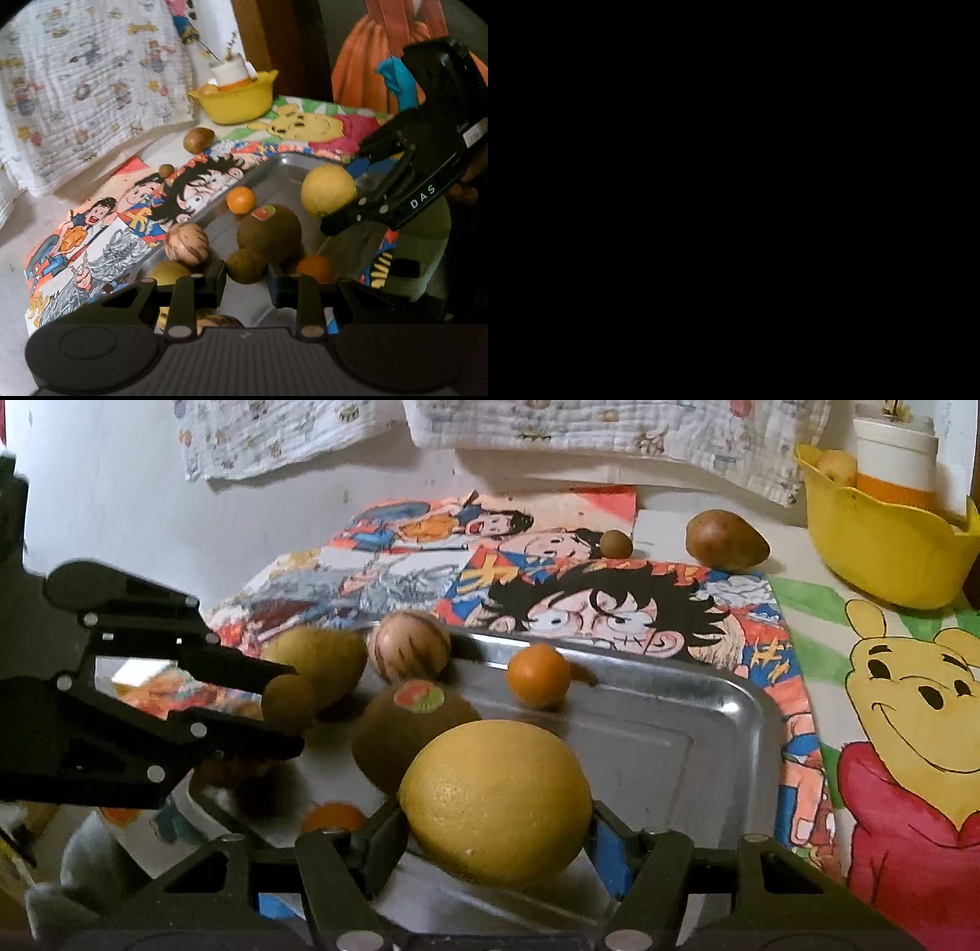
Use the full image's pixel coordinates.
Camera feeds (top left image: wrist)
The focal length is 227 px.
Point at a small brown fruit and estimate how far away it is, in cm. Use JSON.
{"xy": [245, 263], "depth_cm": 14.6}
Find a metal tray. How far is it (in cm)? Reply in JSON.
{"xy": [274, 163], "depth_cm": 34.0}
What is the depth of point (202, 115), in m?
0.583
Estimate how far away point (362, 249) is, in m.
0.197
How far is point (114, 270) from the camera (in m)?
0.259
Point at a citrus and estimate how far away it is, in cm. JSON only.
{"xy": [326, 189], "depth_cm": 18.8}
